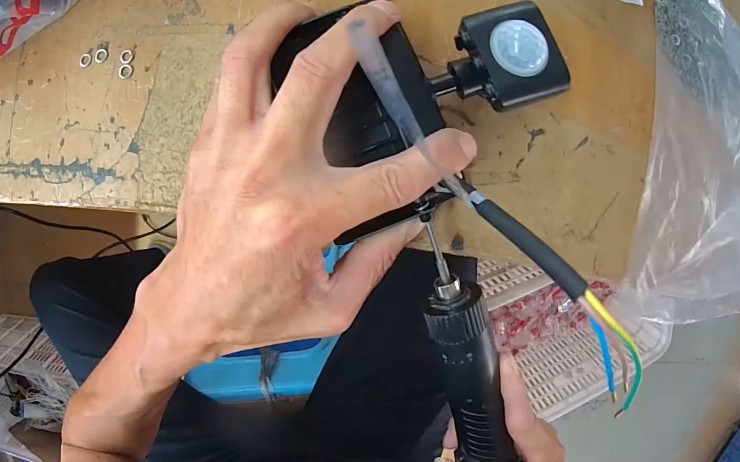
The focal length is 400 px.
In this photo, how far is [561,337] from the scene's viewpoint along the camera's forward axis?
1107 millimetres

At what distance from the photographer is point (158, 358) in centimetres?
17.5

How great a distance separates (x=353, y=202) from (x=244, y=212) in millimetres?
40

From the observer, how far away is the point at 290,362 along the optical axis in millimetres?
522

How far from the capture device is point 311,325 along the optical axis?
16.8cm

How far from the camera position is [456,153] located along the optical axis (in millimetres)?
161

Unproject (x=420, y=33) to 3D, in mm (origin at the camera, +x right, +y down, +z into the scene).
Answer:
(29, -103, 186)

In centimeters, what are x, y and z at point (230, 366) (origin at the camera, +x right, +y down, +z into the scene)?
(-20.2, 19.8, 52.7)

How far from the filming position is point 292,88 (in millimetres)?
134

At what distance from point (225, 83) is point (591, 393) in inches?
44.47

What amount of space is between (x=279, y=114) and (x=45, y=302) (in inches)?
19.38

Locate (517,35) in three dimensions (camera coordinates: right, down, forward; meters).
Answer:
(0.060, -0.078, 0.135)

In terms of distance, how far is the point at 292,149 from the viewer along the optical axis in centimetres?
13.9

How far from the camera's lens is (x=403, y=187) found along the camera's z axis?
5.99 inches

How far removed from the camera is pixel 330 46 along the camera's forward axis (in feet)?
0.439

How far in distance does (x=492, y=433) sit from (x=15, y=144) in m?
0.350
